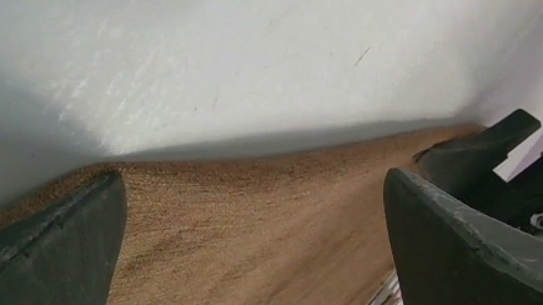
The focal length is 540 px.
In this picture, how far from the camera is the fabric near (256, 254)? approximately 25.4 cm
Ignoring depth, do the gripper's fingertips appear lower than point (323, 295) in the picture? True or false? false
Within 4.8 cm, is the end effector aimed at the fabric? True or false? false
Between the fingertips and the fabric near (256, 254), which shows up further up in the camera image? the fingertips
